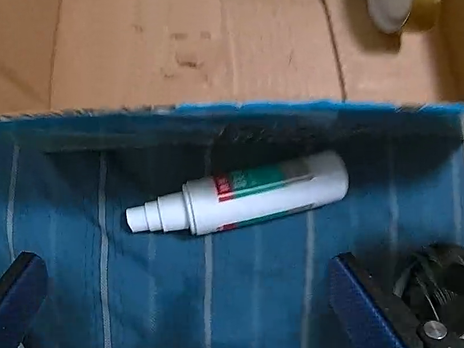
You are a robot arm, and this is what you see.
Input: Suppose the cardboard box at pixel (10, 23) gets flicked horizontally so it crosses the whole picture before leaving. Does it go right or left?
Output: right
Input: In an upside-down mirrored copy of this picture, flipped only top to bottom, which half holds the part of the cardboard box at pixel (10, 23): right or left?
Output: left
